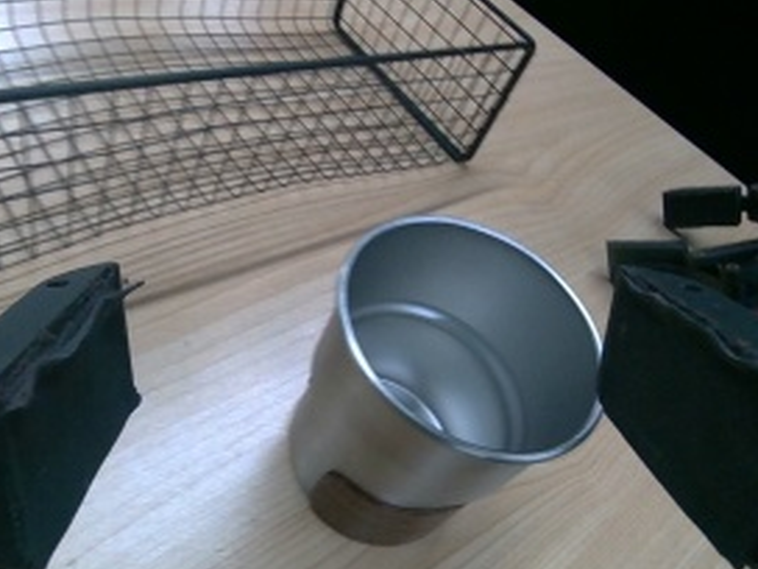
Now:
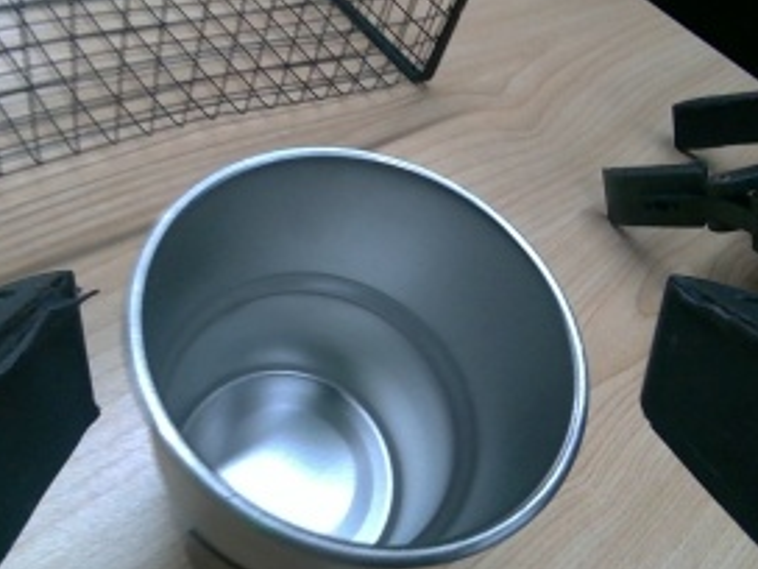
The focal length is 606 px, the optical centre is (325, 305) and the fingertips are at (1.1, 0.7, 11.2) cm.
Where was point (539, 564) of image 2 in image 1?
[558, 532]
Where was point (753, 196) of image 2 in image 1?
[721, 268]
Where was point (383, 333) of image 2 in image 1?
[454, 346]
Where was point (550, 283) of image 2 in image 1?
[581, 309]
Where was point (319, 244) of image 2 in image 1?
[418, 279]
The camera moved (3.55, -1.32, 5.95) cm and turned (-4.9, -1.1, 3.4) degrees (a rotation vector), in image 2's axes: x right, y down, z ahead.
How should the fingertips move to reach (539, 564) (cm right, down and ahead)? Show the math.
Same point in image 1: (558, 532)
Lens distortion: small
Without the rotation = (558, 532) rotated by (4.9, 1.1, -3.4) degrees = (576, 462)
Parallax in y = 462 - 564 = -102 px
Pixels from centre = 462 - 305 = 157 px
Depth = (focal length · move down - pixels from centre · move ahead) / parallax = (606 · (-1.32) - 157 · 5.95) / (-102) = (-799.92 - 934.15) / (-102) = -1734.07 / (-102) = 17.0 cm
Right of the camera = (x - centre x) · depth / focal length = (539 - 325) · 17.0 / 606 = 6.0 cm
Down from the camera = (y - centre y) · depth / focal length = (564 - 305) · 17.0 / 606 = 7.3 cm
Offset = (right, down, depth) - fingertips = (6.0, 7.3, 17.0) - (1.1, 0.7, 11.2) = (4.9, 6.6, 5.8) cm
Would the fingertips close on that exact spot? no
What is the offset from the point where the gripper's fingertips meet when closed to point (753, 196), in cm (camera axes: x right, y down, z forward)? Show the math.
Same point in image 1: (721, 268)
Lens distortion: small, but the shift is too small to rely on once the turn is undone
Depth ≈ 20.4 cm
Right of the camera ≈ 14.6 cm
Down from the camera ≈ -3.7 cm
Offset = (right, down, depth) - fingertips = (14.6, -3.7, 20.4) - (1.1, 0.7, 11.2) = (13.5, -4.4, 9.2) cm
Would the fingertips close on that exact spot? no
